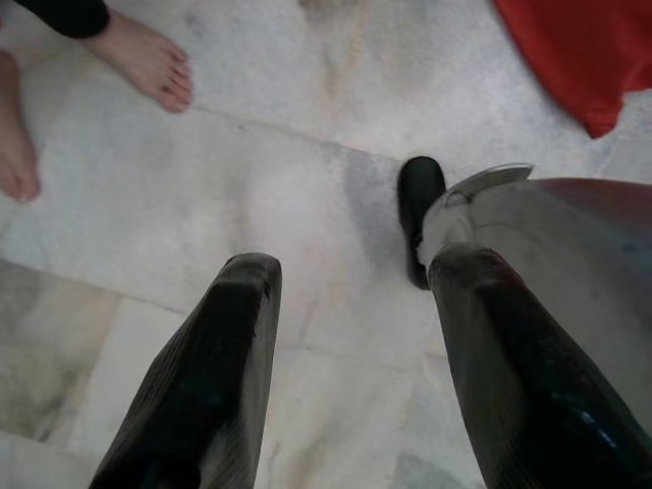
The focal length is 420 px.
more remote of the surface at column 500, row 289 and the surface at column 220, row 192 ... surface at column 220, row 192
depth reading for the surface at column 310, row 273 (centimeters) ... 64
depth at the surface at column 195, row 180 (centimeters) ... 64
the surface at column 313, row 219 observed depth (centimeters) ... 63
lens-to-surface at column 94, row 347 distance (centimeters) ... 69
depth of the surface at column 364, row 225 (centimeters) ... 62
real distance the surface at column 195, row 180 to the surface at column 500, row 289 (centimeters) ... 62
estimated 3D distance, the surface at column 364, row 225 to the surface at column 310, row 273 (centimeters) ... 11
